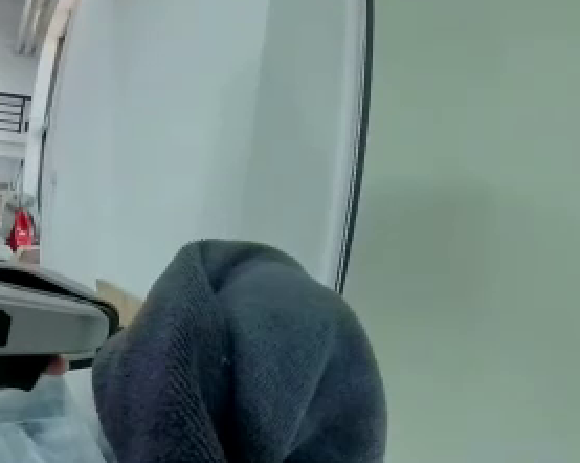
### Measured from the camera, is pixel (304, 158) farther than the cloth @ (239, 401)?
yes

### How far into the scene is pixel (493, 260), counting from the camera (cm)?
42.2 cm

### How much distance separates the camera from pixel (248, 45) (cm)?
52.3 cm

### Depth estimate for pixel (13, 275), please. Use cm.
15.1 cm

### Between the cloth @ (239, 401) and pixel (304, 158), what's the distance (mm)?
494 mm

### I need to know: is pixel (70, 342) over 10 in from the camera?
no

